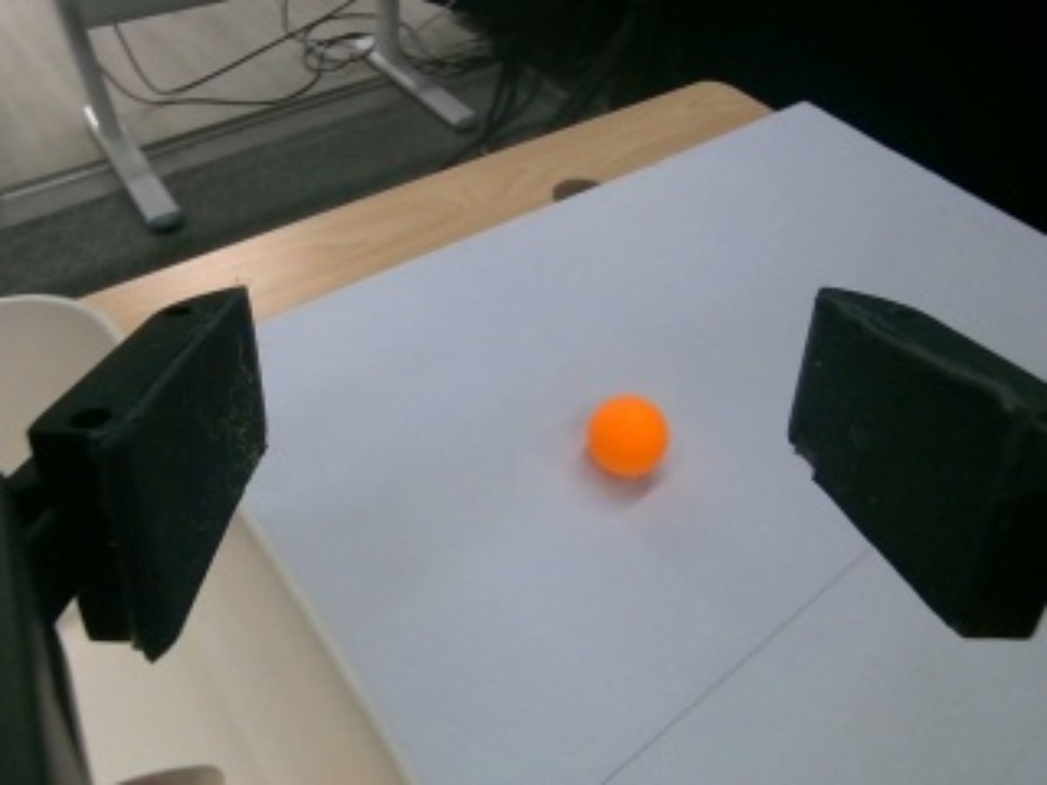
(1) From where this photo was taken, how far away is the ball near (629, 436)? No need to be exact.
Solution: 34 centimeters
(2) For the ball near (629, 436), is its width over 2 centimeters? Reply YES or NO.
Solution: YES
